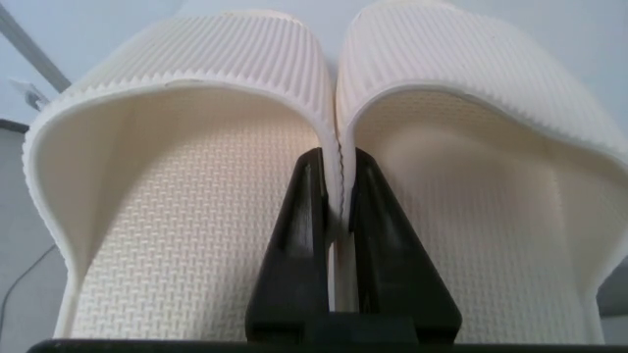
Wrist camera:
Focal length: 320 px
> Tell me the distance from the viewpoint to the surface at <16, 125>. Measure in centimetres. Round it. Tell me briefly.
In camera coordinates, the surface at <16, 125> has a depth of 73cm.
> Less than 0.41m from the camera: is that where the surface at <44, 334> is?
No.
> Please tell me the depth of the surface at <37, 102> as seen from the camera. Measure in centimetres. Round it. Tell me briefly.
The surface at <37, 102> has a depth from the camera of 62cm.
